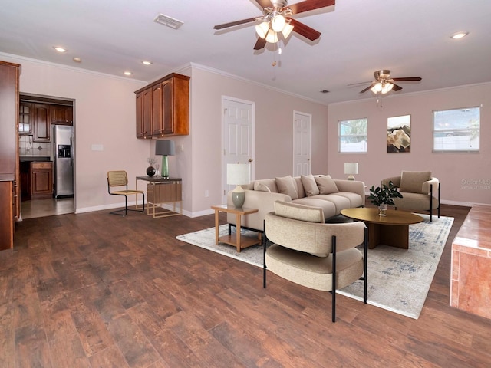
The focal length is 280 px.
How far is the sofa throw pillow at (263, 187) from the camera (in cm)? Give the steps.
Endpoints: (253, 187), (271, 191)
Actual span ≈ 23.4 cm
Span in the image = √((271 − 253)² + (191 − 187)²) = 18 px
Distance = focal length × actual span / span in the image = 280 × 23.4 / 18 = 364.0 cm
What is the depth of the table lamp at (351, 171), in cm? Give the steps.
Endpoints: (351, 162), (351, 180)
Actual span ≈ 36.2 cm
Span in the image = 180 − 162 = 18 px
Distance = focal length × actual span / span in the image = 280 × 36.2 / 18 = 563.1 cm
